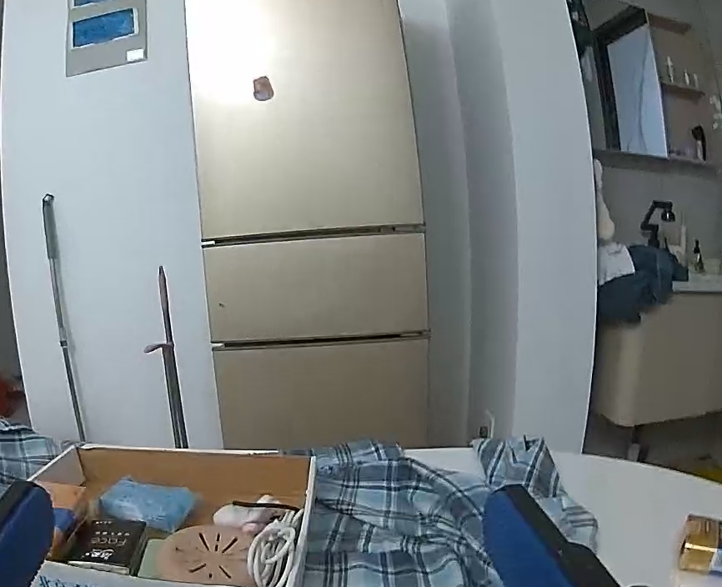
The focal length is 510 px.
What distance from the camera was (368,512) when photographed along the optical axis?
1.327 ft

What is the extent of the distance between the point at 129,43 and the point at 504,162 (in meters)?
1.323

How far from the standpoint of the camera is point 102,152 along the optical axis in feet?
5.220

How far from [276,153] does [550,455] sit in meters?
0.894

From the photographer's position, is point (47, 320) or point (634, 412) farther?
point (47, 320)

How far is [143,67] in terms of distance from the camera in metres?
1.563

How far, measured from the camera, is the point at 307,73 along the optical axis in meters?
1.118

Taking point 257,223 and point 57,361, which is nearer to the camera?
point 257,223

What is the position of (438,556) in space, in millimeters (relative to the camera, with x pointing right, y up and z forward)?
(63, -186, 334)

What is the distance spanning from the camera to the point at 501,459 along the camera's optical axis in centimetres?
47.9

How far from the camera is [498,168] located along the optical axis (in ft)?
4.483

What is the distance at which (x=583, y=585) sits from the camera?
70mm

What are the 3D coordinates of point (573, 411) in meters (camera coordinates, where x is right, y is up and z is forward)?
(0.610, -0.313, 1.336)

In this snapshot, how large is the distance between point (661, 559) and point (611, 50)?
1.985 m

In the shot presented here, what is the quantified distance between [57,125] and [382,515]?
1.804 meters

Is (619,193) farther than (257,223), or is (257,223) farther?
(619,193)

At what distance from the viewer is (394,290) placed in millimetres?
1187

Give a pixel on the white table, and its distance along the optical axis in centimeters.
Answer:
(642, 491), 40.9 centimeters
